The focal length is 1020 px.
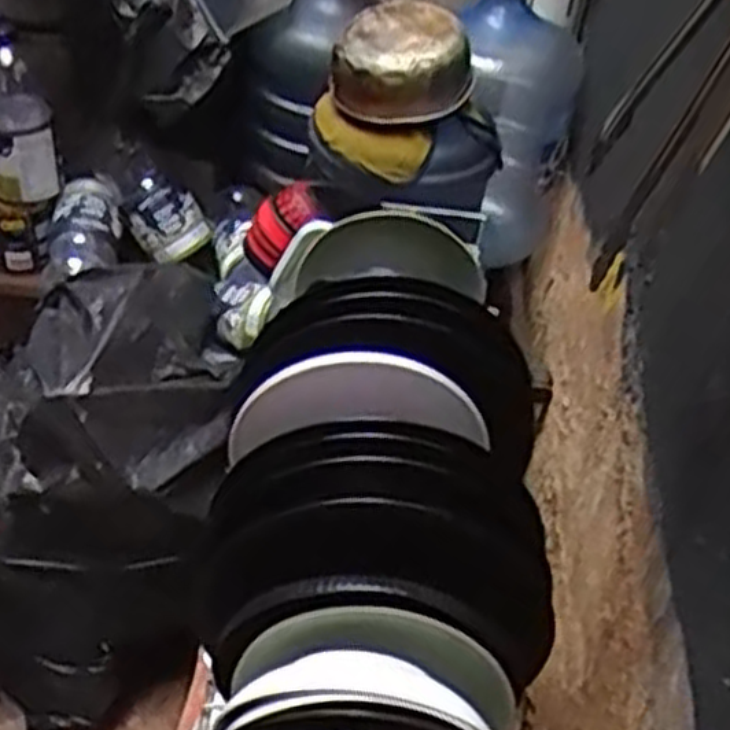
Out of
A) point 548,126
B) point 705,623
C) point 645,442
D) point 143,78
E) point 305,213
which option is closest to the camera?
point 705,623

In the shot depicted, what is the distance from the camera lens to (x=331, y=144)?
1.319 m

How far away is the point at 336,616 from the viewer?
71.9cm

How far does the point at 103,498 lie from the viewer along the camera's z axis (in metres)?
1.224

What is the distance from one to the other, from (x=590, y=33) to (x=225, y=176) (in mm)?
594

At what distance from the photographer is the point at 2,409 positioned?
127.1 cm

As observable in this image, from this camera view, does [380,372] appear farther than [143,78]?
No

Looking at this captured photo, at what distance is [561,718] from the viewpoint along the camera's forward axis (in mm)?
1162

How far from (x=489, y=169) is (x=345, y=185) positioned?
0.186 metres

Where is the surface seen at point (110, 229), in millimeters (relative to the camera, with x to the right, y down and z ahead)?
(-396, -211, 1568)

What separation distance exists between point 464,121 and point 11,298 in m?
0.778

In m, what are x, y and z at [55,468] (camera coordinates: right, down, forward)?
(-0.378, 0.127, 1.225)

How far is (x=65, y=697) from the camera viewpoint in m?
1.371

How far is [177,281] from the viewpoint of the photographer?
137.6 cm

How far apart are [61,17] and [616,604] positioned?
40.48 inches

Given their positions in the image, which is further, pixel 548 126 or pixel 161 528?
pixel 548 126

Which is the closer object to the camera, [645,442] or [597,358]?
[645,442]

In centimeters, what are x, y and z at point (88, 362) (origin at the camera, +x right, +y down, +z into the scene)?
(-33.2, -0.3, 120.7)

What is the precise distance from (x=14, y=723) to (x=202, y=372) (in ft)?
2.009

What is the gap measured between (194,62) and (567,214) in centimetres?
59.2

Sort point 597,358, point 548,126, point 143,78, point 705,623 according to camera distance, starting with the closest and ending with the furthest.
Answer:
point 705,623 < point 597,358 < point 143,78 < point 548,126

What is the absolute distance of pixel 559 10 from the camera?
1.528 m

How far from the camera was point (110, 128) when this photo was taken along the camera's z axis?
150.4 cm
